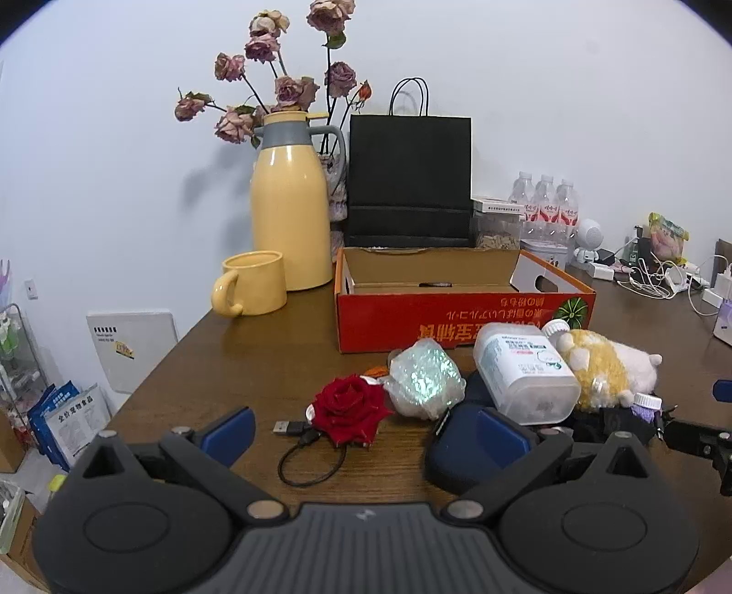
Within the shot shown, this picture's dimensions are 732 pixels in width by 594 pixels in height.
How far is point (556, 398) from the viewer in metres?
0.215

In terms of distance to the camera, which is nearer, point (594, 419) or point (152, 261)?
point (594, 419)

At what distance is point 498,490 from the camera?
65 mm

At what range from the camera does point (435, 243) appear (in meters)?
0.693

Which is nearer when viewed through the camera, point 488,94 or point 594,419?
point 594,419

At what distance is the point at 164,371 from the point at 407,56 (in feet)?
2.658

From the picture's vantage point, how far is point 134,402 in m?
0.293

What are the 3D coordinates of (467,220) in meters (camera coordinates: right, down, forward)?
(0.211, -0.230, 0.666)

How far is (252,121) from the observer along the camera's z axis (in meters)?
0.518

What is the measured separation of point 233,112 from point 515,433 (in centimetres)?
64.3

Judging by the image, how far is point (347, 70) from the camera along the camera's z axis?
489mm

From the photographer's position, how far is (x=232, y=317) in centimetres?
46.4

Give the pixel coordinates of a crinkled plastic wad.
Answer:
[423, 384]

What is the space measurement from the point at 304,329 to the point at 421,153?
0.443m

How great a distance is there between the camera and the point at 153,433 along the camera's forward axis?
255 millimetres

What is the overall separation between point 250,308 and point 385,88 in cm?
59.5

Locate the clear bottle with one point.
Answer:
[524, 370]

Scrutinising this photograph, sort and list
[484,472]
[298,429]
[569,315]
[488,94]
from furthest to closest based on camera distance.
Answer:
1. [488,94]
2. [569,315]
3. [298,429]
4. [484,472]

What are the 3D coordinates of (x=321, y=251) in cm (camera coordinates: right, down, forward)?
(-7.8, -13.7, 57.6)
